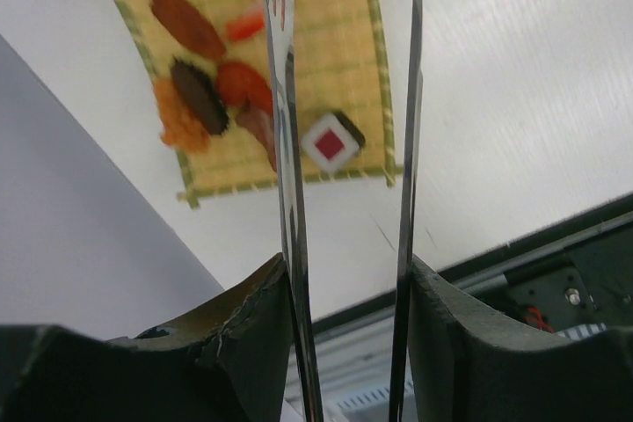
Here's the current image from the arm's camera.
Aligning the TCP with the food located at (192, 83) requires a shift to the left.
The gripper's remaining advance to be level with the red-centred sushi block is 17 centimetres.
The forward distance from the fingertips along the tool axis to the food located at (192, 83) is 20 centimetres.
